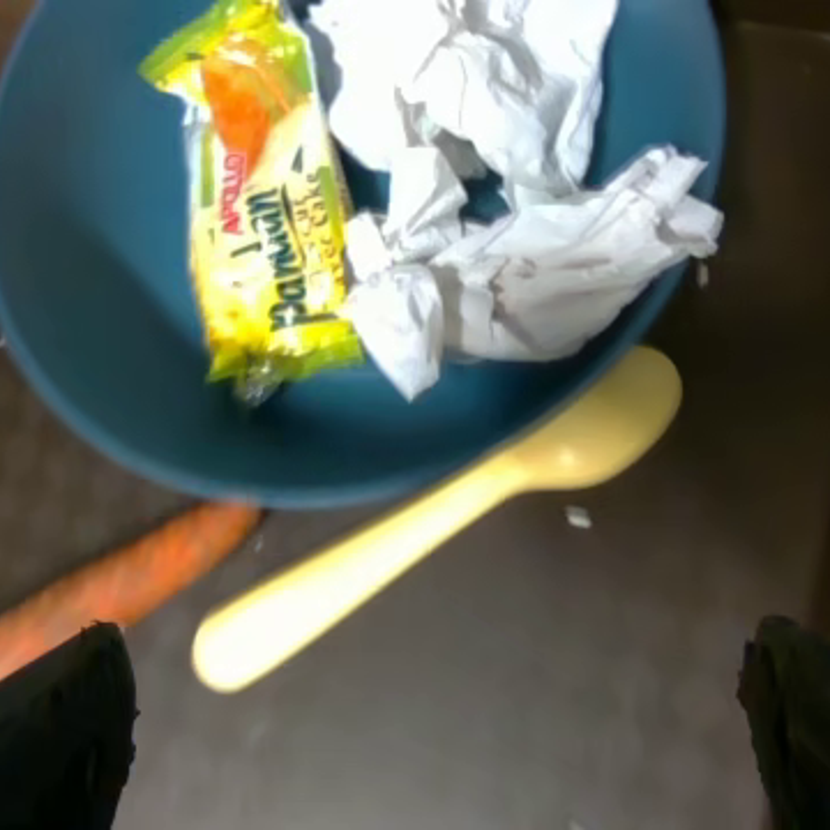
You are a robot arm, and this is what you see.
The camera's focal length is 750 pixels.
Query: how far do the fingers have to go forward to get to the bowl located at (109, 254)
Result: 159 mm
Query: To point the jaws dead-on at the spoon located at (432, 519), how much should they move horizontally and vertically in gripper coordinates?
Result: Right by 2 mm; down by 46 mm
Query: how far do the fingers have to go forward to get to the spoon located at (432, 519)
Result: 110 mm
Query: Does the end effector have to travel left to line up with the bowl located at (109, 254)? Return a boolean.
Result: True
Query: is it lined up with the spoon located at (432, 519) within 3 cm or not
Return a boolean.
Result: False
